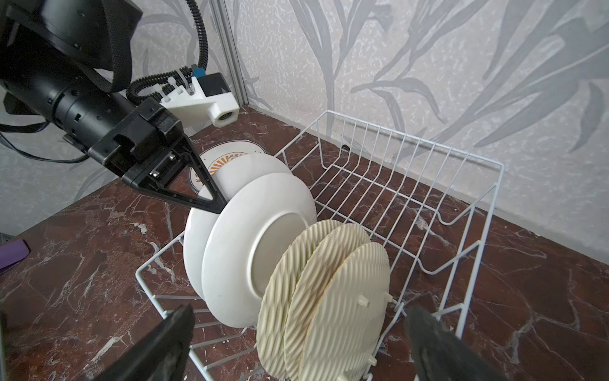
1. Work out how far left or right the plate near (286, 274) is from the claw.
That's 0.012m to the left.
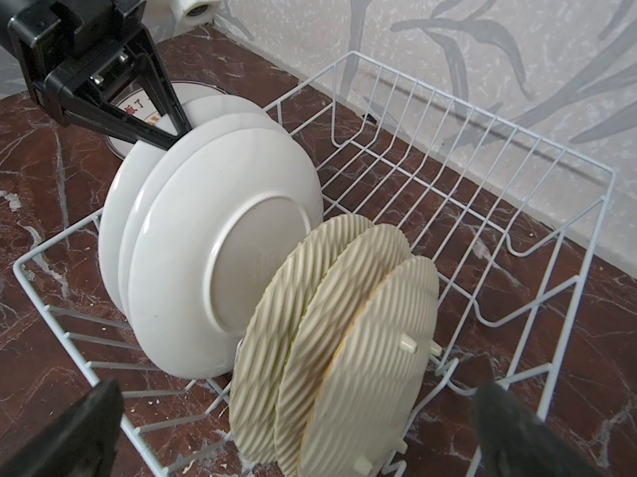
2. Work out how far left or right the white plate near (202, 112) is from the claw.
That's 0.072m to the left.
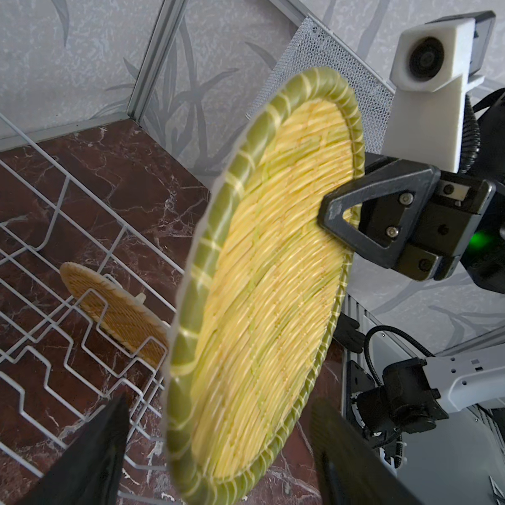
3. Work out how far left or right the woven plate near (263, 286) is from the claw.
That's 0.020m to the right.
